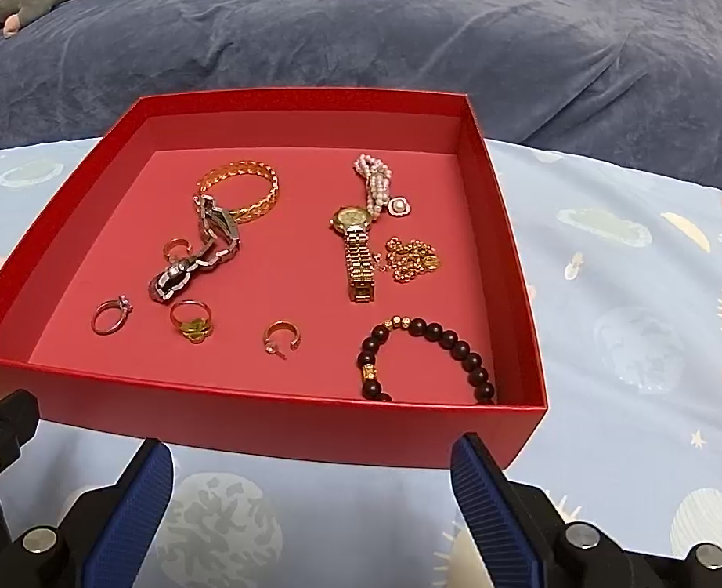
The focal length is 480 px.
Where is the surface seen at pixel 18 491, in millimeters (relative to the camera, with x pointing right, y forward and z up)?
(-149, 160, -87)

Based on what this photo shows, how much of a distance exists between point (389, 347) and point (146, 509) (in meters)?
0.149

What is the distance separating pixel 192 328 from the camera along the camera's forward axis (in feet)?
0.730

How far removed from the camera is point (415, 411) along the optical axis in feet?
0.492

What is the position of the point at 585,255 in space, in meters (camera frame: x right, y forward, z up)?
(0.134, 0.266, 0.024)

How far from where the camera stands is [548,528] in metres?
0.077

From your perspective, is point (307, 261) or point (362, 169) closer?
point (307, 261)

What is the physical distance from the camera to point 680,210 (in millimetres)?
312

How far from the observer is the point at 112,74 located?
75.1 cm

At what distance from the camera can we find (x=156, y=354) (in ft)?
0.710

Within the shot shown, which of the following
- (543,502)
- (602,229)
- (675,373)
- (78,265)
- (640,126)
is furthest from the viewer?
(640,126)

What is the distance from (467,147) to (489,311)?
125 millimetres

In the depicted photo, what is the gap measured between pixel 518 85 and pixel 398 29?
20.9cm

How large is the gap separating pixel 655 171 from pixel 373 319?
0.751m

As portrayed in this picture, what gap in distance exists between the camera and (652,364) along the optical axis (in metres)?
0.215

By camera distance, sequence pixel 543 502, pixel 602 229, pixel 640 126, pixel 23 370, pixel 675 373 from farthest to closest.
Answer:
pixel 640 126 → pixel 602 229 → pixel 675 373 → pixel 23 370 → pixel 543 502

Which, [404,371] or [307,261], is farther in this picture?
[307,261]

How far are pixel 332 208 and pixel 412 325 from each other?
103 mm

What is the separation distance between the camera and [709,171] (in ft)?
2.302

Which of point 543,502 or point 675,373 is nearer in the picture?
point 543,502

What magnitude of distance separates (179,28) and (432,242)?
0.717m

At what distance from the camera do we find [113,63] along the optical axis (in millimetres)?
740

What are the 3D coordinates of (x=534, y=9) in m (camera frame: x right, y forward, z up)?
(0.311, 0.690, 0.488)
